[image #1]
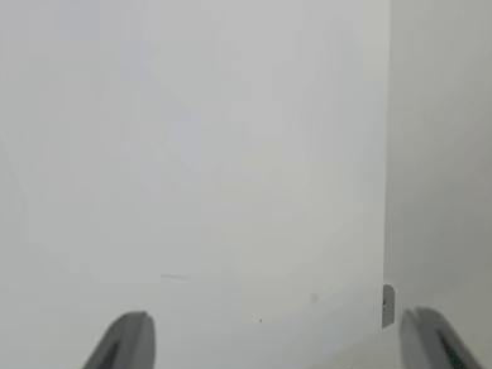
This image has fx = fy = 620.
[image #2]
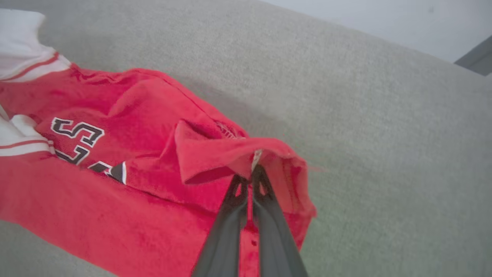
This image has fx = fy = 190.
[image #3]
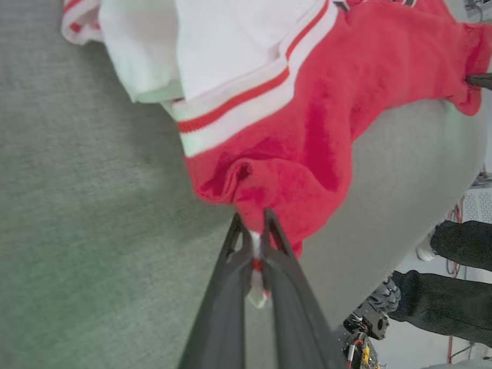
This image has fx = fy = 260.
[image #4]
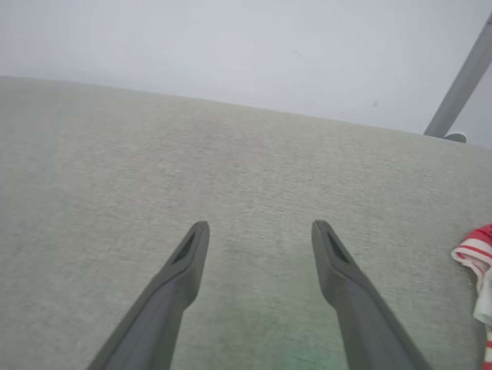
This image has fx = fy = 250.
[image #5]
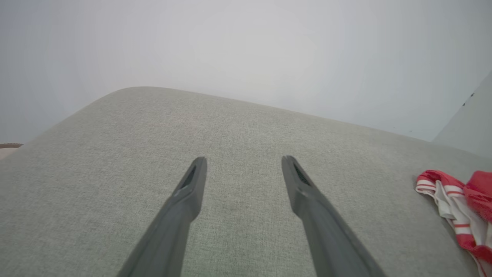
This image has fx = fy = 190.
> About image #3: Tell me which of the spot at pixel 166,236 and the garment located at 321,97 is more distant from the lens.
garment located at 321,97
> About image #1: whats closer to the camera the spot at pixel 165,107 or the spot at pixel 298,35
spot at pixel 165,107
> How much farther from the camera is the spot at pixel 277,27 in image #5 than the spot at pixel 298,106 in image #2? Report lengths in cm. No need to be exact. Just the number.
31
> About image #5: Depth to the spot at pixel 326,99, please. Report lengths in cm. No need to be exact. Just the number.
64
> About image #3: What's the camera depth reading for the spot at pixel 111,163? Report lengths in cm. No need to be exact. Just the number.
13
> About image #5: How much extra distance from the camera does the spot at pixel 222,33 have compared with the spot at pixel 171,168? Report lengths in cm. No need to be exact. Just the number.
32
